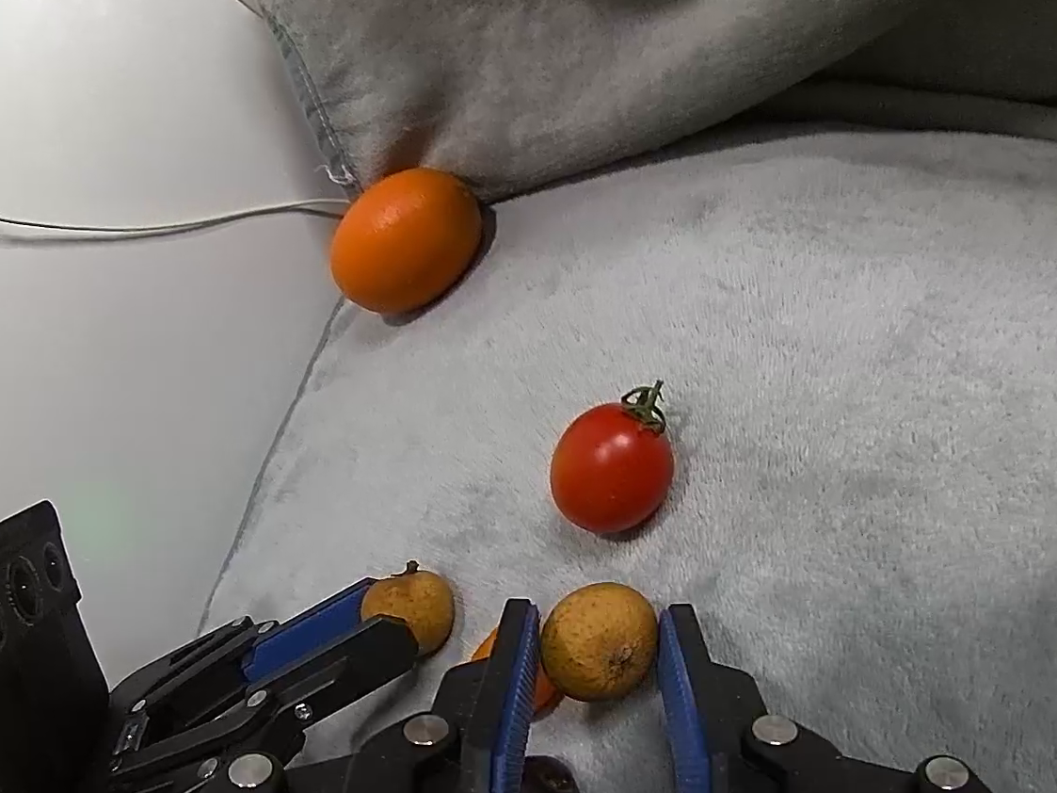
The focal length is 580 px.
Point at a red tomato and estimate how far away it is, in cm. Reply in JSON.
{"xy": [615, 462], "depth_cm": 13.7}
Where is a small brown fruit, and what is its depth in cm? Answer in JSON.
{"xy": [599, 637], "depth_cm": 12.4}
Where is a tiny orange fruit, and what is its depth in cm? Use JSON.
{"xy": [410, 233], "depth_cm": 22.8}
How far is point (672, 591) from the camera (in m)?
0.139
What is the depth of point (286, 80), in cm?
25.6
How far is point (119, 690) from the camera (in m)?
0.162
